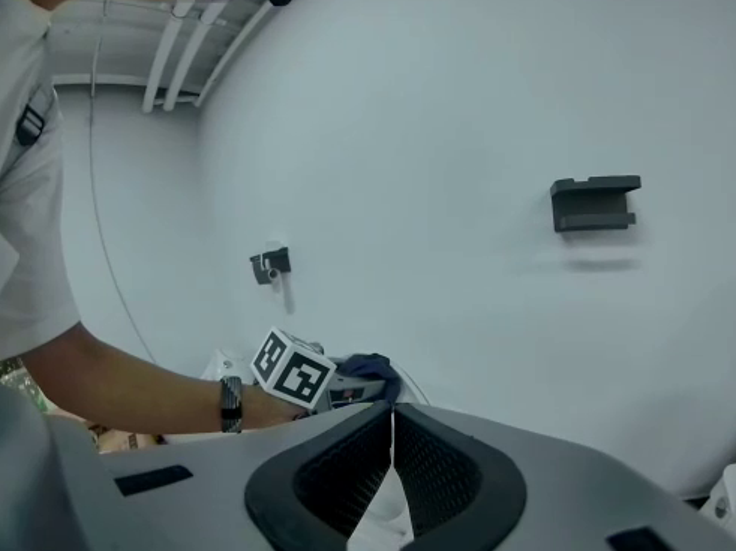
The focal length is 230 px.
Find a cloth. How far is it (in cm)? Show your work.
Pixel: (366, 364)
Edge pixels: (350, 358), (400, 388)
Size in pixels = sqrt((400 - 350)**2 + (388 - 358)**2) = 58 px
True size ~ 9.3 cm
Depth = focal length * true size / size in pixels = 230 * 9.3 / 58 = 36.9 cm
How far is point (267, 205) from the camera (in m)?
0.910
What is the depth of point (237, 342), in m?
1.446
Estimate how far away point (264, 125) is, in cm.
82.5
